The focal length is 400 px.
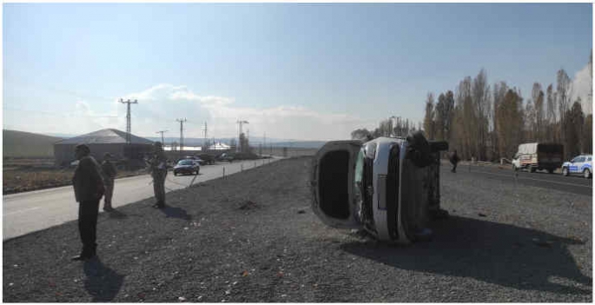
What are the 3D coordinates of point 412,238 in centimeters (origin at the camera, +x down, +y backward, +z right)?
(133, -622, 177)

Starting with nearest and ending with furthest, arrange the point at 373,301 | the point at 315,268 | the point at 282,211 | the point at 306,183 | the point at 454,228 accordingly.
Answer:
the point at 373,301 < the point at 315,268 < the point at 454,228 < the point at 282,211 < the point at 306,183

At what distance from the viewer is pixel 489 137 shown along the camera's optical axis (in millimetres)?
57531

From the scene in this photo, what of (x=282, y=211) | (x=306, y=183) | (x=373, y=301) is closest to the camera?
(x=373, y=301)

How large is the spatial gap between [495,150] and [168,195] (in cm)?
5123

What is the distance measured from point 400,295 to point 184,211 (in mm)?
8030

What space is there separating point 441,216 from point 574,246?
114 inches

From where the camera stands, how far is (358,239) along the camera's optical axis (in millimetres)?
6801

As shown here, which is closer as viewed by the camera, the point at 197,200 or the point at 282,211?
the point at 282,211

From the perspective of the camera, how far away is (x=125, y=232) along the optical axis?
316 inches

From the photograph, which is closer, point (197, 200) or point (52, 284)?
point (52, 284)

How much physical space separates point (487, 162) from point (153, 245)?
187ft

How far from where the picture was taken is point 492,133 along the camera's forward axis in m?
56.5

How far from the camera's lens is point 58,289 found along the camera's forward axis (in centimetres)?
461

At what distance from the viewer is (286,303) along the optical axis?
163 inches

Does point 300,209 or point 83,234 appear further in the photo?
point 300,209

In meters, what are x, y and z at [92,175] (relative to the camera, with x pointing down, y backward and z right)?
(0.34, -6.14, -3.13)

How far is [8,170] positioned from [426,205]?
165 ft

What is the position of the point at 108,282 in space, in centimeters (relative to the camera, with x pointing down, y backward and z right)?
(156, -482, -227)

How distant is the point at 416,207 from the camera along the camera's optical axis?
6.55 m

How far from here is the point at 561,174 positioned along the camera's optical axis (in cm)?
3266

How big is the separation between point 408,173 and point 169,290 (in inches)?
150

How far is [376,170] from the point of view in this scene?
5789mm
